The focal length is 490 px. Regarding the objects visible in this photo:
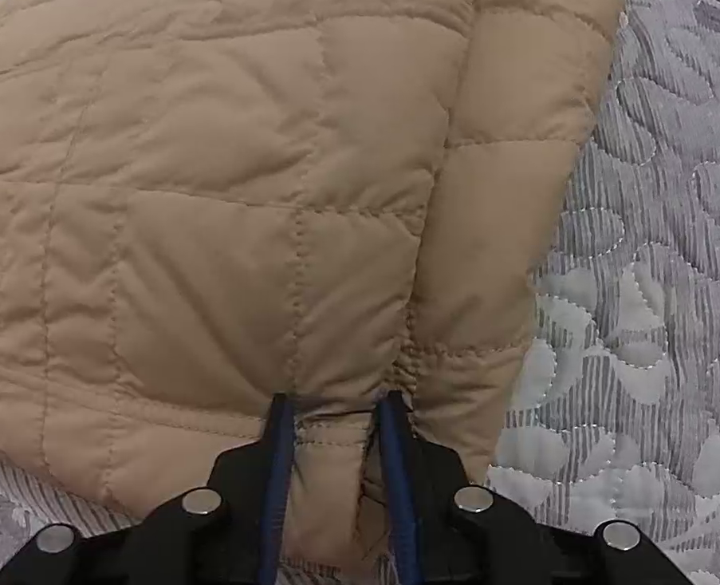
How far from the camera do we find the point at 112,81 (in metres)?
0.133

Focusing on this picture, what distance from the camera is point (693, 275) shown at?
12.3 cm

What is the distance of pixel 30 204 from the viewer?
0.128 meters

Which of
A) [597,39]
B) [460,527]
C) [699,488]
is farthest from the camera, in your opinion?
[597,39]

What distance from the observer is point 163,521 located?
0.230 feet

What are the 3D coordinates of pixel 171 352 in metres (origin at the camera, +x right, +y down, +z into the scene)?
(-0.048, 0.015, 0.118)

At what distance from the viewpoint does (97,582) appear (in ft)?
0.200

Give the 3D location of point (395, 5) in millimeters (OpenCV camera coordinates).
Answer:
(10, -78, 118)

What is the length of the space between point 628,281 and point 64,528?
148mm

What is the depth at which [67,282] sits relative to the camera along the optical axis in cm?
12.3

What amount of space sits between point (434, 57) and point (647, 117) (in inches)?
3.31

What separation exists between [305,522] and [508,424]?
0.059m

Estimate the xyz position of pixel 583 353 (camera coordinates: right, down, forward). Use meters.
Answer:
(0.062, 0.017, 0.125)

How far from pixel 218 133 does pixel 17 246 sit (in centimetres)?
7.8

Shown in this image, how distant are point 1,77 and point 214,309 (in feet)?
0.512

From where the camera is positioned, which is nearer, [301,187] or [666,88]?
[301,187]

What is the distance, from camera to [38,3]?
0.173 metres

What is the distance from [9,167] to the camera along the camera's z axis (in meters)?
0.135

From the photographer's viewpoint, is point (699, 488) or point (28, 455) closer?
point (699, 488)

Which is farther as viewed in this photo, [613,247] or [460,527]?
[613,247]

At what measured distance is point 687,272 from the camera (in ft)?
0.407

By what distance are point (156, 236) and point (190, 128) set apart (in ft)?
0.099

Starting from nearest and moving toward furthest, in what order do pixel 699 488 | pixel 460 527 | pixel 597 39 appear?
pixel 460 527 → pixel 699 488 → pixel 597 39
